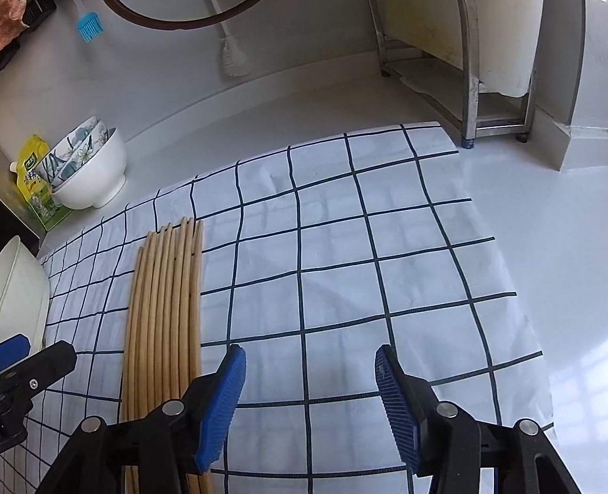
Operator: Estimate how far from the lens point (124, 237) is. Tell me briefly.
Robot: About 267 millimetres.
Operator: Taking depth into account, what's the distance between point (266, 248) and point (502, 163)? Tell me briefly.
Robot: Roughly 209 millimetres.
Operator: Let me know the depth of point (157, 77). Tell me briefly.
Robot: Looks like 330 millimetres.
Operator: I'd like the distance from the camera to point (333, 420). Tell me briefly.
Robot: 122 millimetres or so.
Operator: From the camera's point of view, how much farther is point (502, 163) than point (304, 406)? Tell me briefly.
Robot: 69 millimetres more distance.
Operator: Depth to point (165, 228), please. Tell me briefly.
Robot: Depth: 251 millimetres.
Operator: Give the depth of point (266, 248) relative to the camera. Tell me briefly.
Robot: Roughly 201 millimetres from the viewpoint.
